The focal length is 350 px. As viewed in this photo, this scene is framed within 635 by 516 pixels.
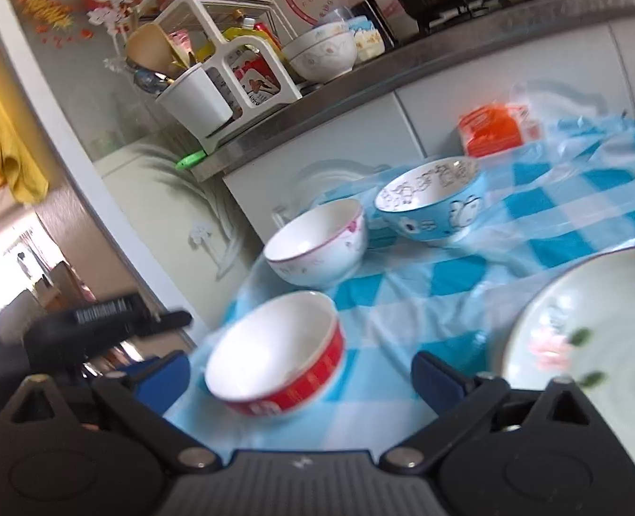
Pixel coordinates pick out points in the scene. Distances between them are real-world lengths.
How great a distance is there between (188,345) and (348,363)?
0.453 metres

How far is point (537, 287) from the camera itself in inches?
8.96

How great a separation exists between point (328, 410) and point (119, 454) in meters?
0.207

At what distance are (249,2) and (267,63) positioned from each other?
1.119ft

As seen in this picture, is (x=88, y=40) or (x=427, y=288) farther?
(x=88, y=40)

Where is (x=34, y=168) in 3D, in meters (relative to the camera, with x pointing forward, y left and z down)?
(0.493, 0.536, -0.177)

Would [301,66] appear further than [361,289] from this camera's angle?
Yes

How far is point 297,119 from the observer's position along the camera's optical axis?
56.6 centimetres

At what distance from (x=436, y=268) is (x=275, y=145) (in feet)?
1.365

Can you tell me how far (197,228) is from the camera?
721mm

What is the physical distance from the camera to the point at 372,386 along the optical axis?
0.780ft

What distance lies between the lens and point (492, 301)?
24.3cm

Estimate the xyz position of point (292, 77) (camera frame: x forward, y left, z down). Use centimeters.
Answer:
(58.4, 4.3, -33.2)

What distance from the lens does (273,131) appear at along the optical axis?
1.945 feet

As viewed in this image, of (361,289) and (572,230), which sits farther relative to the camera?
(361,289)

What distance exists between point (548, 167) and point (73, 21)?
938 mm

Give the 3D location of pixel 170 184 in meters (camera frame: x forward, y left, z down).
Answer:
(0.701, 0.316, -0.161)

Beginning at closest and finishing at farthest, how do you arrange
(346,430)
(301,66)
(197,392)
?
(346,430) < (197,392) < (301,66)

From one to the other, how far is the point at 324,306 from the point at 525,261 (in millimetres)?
174

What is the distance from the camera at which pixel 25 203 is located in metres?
0.506

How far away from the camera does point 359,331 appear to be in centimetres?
29.8

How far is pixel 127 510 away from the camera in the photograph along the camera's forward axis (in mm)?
37

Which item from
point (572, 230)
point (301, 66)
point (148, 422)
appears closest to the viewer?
point (148, 422)
